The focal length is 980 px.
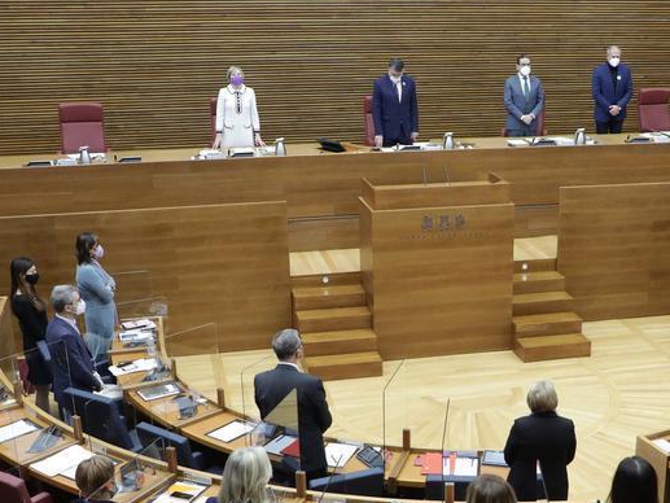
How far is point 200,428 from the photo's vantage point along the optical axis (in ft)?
22.0

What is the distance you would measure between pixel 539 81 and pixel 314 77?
3016 mm

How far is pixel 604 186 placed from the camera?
10425 millimetres

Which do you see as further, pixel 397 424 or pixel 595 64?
pixel 595 64

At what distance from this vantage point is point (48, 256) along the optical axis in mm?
9894

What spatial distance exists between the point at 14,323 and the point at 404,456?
14.7 feet

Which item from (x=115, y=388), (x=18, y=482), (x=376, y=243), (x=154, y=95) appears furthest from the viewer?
(x=154, y=95)

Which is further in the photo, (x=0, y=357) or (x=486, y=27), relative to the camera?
(x=486, y=27)

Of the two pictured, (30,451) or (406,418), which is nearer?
(30,451)

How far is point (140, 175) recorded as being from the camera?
400 inches

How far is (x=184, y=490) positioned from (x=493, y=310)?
4.93m

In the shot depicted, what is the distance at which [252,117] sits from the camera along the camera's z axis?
1095 centimetres

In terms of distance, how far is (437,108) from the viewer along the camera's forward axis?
13794 millimetres

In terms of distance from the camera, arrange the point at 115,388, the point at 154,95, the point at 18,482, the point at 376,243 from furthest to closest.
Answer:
1. the point at 154,95
2. the point at 376,243
3. the point at 115,388
4. the point at 18,482

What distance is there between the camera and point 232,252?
33.0 ft

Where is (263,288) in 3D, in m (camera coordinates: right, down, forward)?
(-0.70, 0.38, 10.14)

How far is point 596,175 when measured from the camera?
1084cm

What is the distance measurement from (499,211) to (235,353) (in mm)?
3020

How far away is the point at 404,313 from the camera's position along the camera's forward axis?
966 cm

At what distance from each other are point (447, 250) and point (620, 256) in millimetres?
2142

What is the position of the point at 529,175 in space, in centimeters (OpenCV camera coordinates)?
(217, -85, 1081)

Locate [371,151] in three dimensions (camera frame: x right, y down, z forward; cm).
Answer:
(41, -108, 1072)

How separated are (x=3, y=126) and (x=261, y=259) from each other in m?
4.80
